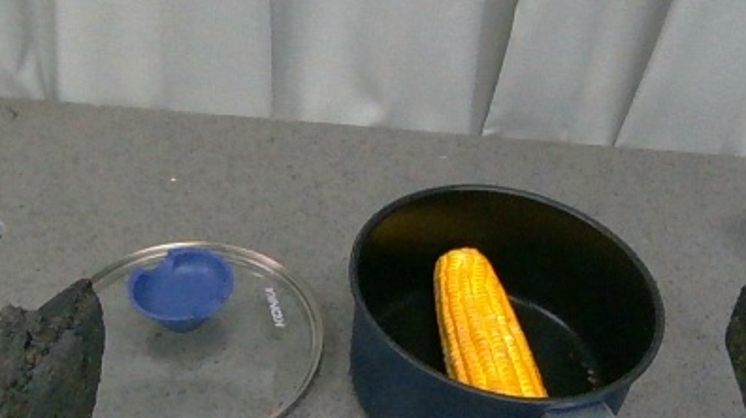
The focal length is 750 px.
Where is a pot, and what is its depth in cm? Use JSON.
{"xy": [581, 290], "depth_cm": 48.1}
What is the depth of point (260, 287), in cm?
52.3
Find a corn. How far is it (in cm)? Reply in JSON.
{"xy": [485, 347], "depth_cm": 40.1}
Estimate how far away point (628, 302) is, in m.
0.440
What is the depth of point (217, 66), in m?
0.691
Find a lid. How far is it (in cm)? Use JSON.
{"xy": [213, 349], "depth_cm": 47.4}
